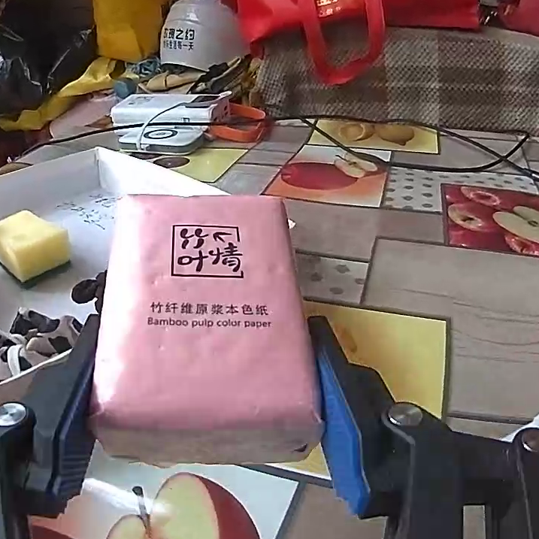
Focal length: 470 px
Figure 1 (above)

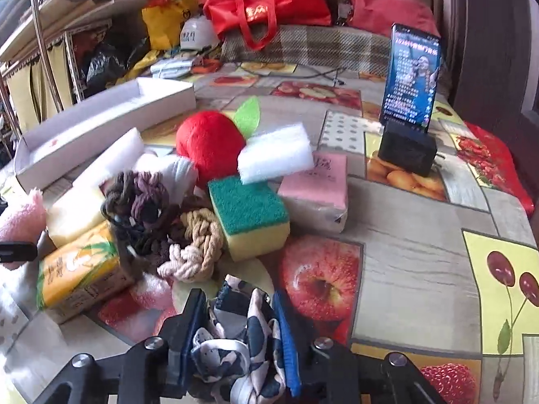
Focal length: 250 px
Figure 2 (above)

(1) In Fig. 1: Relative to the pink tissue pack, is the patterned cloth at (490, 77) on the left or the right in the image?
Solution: right
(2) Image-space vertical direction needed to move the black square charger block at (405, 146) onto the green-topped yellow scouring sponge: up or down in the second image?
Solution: down
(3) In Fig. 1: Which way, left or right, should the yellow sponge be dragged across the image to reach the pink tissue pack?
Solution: right
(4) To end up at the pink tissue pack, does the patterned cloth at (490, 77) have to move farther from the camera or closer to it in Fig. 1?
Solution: closer
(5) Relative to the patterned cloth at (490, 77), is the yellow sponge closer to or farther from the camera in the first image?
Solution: closer
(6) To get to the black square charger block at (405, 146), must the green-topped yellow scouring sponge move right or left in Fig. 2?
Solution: right
